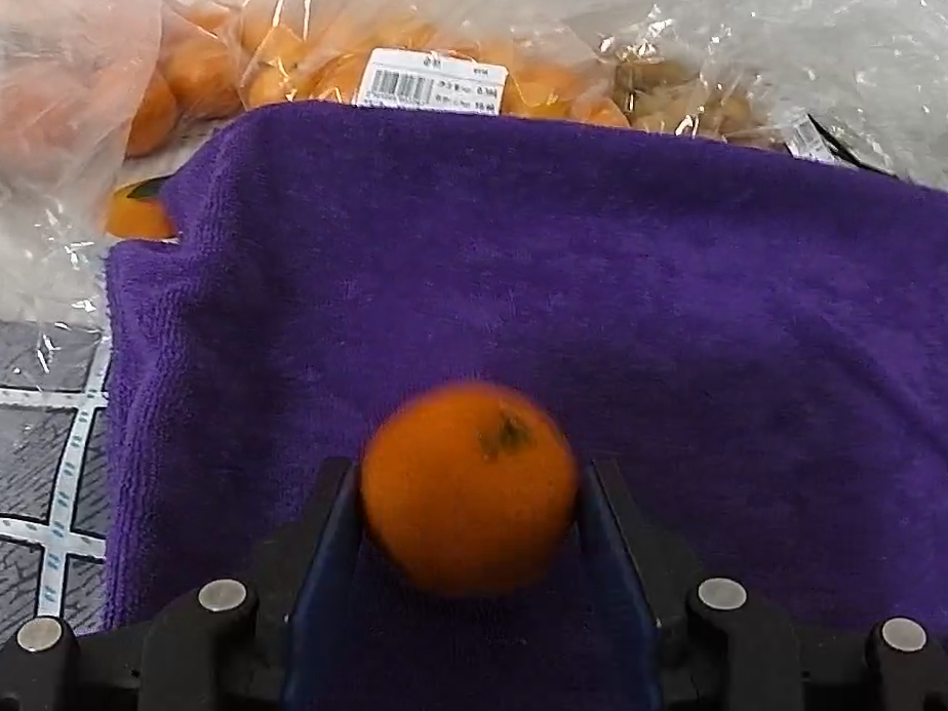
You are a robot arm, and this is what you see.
Question: In the robot's view, is the large orange at x=467, y=474 narrower than 8 cm?
Answer: yes

Question: Against the purple towel at x=802, y=354, is the large orange at x=467, y=474 positioned right or left in this shot?
Answer: left

Question: Up or down in the image: which way must the large orange at x=467, y=474 move to reach the purple towel at x=802, y=354?
Answer: up

Question: Would getting the purple towel at x=802, y=354 to the large orange at x=467, y=474 involve moving it closer to the camera or farther from the camera?
Answer: closer

